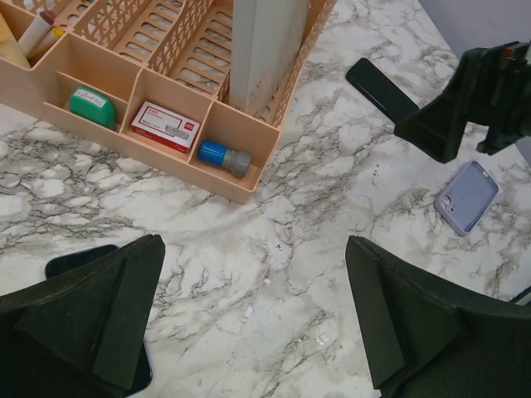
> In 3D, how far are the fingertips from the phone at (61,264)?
0.27 m
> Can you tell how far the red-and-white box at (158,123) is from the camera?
0.37 m
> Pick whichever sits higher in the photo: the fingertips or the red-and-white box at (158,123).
the red-and-white box at (158,123)
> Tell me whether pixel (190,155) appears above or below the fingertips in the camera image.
above
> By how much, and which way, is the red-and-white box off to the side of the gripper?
0.12 m left
